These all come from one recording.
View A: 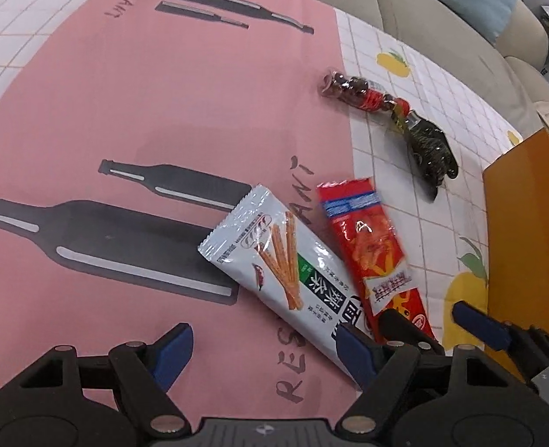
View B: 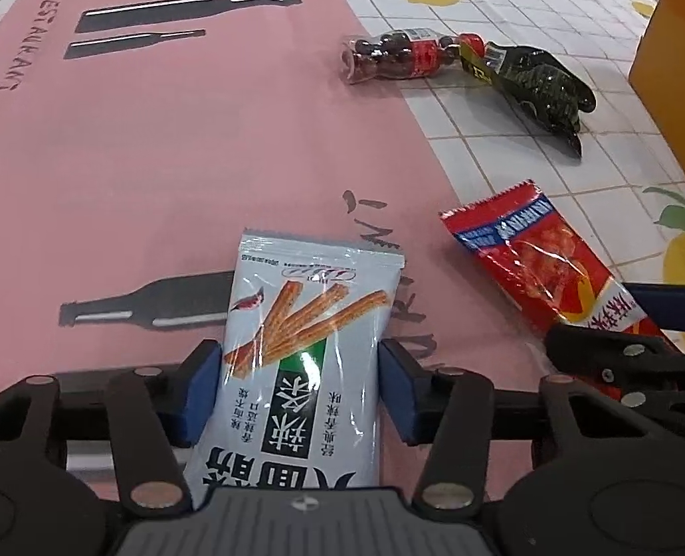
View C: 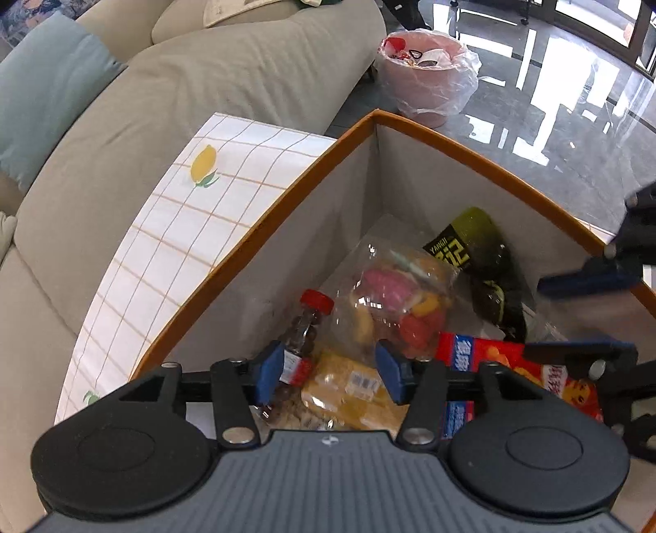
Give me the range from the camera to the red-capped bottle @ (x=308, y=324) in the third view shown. 19.8 cm
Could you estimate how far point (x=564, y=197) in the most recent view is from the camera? 68.9 cm
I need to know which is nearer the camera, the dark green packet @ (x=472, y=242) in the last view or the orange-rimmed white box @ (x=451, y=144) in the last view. the orange-rimmed white box
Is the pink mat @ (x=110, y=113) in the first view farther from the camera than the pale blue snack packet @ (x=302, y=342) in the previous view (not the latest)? yes
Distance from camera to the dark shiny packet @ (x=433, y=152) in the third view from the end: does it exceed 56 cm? no
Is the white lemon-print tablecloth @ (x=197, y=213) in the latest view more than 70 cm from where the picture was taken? no
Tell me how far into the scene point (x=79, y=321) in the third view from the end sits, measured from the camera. 14.3 cm
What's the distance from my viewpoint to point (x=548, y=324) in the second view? 18.2 cm
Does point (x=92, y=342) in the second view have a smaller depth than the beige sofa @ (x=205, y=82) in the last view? yes
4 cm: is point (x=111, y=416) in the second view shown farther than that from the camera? yes
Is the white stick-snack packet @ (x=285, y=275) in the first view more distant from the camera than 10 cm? yes
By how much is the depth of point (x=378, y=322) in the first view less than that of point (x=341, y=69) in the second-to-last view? 9.9 cm
